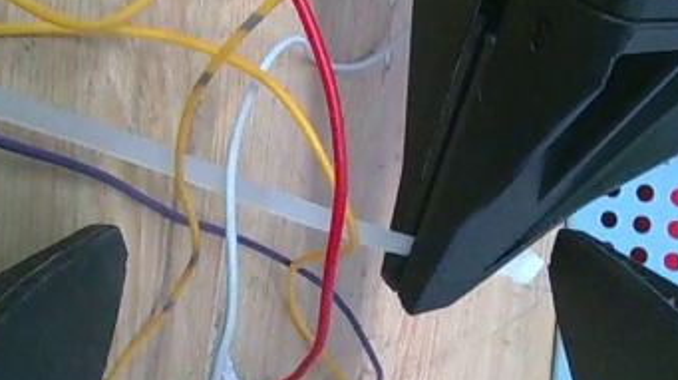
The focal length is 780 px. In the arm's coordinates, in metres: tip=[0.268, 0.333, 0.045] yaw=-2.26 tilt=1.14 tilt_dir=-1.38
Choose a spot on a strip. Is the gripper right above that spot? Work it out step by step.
Strip: at (16, 104)
Spot straight below the gripper: (195, 226)
Error right in the image ≈ -0.039 m
Error up in the image ≈ 0.028 m
Image right, in the arm's axes = (cos(yaw), sin(yaw)) = (cos(-2.26), sin(-2.26)) = (-0.636, -0.772)
Image up, in the arm's axes = (-sin(yaw), cos(yaw)) = (0.772, -0.636)
Move = error right · image right + error up · image up = -0.039 · (-0.636, -0.772) + 0.028 · (0.772, -0.636) = (0.046, 0.012) m
Target = tip + move = (0.268, 0.333) + (0.046, 0.012) = (0.314, 0.345) m
Distance to move = √(0.046² + 0.012²) = 0.048 m
Lined up (within 0.02 m)? 0.048 ≥ 0.02, so no
